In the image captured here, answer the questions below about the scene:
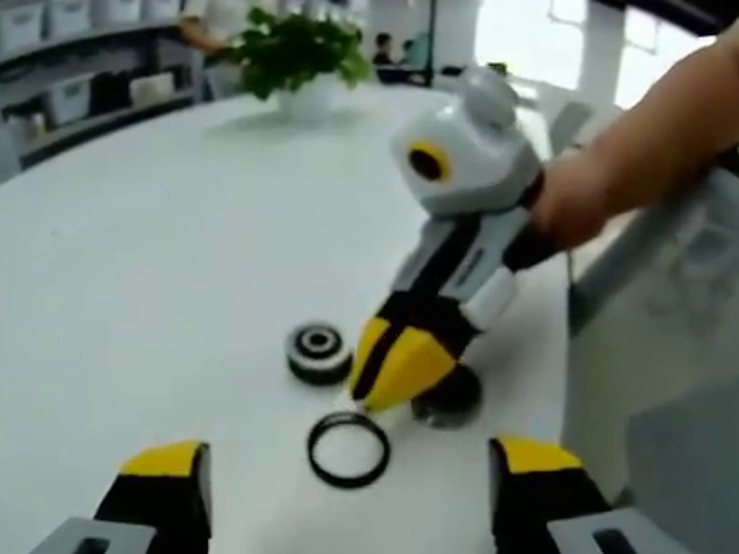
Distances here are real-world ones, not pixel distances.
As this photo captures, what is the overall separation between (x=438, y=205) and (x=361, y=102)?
3.541ft

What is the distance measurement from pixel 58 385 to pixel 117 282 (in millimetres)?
126

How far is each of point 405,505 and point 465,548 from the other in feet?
0.135

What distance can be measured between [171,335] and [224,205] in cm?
23.0

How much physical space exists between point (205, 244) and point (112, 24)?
6.676 feet

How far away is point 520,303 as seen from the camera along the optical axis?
30.2 cm

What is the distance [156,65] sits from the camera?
195.4 cm

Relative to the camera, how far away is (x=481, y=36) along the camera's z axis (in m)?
4.020

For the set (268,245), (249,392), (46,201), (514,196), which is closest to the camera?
(514,196)

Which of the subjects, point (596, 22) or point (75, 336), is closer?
point (75, 336)

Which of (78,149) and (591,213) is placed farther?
(78,149)

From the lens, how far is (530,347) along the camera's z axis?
0.260m

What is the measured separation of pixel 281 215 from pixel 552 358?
0.317m

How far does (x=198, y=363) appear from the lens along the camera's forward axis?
0.726ft

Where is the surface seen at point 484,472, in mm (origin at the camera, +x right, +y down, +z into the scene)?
(67, 110, 176)

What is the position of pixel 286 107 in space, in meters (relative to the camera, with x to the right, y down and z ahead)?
(-0.197, -0.417, 0.795)

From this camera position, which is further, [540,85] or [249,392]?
[540,85]

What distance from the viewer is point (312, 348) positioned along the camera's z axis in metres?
0.217

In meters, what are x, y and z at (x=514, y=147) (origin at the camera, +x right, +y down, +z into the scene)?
(0.081, -0.071, 0.179)

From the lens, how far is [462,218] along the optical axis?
22.1 centimetres

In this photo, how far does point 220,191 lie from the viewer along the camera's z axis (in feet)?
1.486

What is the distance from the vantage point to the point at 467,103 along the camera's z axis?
176 mm

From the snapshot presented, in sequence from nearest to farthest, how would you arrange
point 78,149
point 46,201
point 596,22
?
point 46,201, point 78,149, point 596,22
